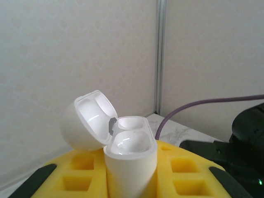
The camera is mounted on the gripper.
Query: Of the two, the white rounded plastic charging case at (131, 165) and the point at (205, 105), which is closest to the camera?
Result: the white rounded plastic charging case at (131, 165)
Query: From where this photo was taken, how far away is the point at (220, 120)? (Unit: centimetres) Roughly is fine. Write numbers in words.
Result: seventy-six centimetres
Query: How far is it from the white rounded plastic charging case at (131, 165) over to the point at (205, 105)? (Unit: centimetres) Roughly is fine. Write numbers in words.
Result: eighty-three centimetres
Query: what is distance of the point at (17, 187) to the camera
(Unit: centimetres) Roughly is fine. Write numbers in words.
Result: fifty-one centimetres
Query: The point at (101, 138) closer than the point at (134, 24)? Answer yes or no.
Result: yes
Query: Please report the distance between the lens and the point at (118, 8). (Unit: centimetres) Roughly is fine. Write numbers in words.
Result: sixty-four centimetres
